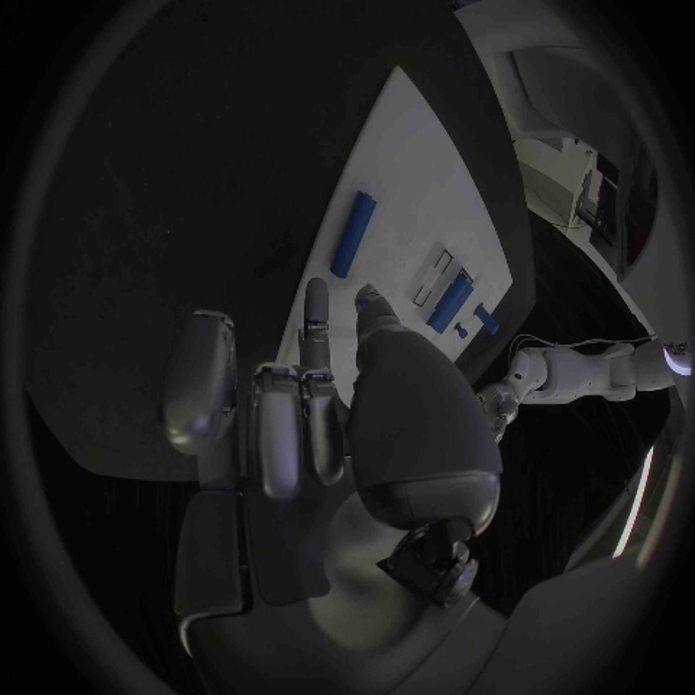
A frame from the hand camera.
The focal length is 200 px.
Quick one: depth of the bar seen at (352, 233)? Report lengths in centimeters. Maybe 12.1 cm.
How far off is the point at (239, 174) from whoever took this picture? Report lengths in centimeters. About 8.8 cm.
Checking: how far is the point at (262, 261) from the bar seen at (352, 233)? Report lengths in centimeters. My estimate is 6.4 cm.
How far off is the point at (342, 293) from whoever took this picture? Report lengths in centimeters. The camera is 16.4 cm from the point at (342, 293).
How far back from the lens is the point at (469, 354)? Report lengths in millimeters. It's roughly 422 mm from the lens.
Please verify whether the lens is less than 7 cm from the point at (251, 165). No
